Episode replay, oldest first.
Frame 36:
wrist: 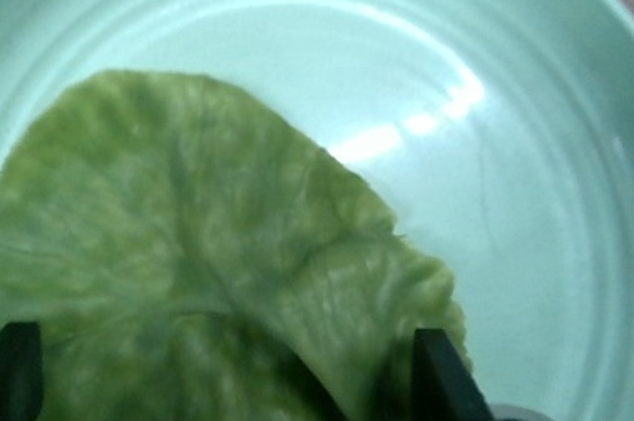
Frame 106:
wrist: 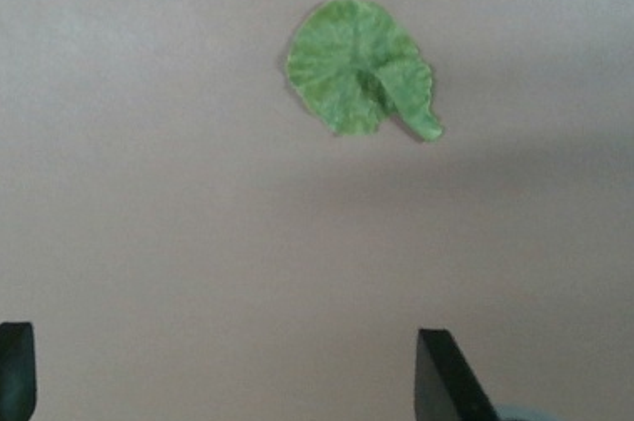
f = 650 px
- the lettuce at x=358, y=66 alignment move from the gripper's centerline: 87 mm right; 70 mm up.
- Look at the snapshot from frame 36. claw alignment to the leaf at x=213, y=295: 2 mm left; 22 mm up.
